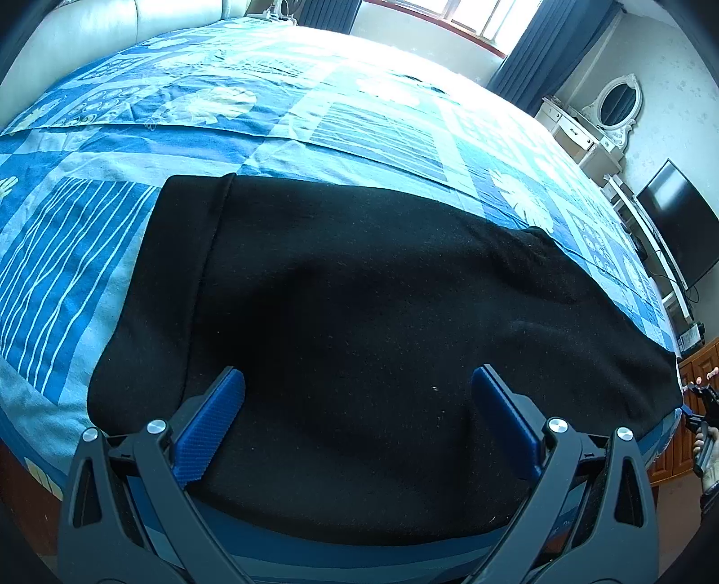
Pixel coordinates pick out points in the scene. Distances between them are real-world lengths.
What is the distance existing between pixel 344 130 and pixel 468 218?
0.169 meters

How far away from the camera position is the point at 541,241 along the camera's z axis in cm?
21.3

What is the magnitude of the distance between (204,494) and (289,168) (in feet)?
0.684

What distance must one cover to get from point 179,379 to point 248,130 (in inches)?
8.80

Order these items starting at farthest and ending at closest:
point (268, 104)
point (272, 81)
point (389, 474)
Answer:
point (272, 81) → point (268, 104) → point (389, 474)

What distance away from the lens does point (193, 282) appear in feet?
0.334

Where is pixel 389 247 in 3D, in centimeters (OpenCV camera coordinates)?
(1.5, -2.1, 13.4)

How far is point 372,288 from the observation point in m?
0.122

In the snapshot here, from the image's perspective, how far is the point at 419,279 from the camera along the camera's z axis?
0.437 feet

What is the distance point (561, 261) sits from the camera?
0.689 feet

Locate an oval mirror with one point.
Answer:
(616, 108)

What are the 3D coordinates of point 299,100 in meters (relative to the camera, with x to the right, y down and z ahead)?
(-0.072, -0.233, 0.276)

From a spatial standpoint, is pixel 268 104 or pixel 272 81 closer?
pixel 268 104

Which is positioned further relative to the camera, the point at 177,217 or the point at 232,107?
the point at 232,107

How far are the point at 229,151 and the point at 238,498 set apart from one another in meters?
0.228

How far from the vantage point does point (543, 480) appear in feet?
0.136

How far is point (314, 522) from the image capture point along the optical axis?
0.074 metres

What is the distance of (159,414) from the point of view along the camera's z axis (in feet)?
0.253

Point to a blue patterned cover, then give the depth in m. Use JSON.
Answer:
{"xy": [315, 117], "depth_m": 0.255}

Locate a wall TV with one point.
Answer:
[679,225]
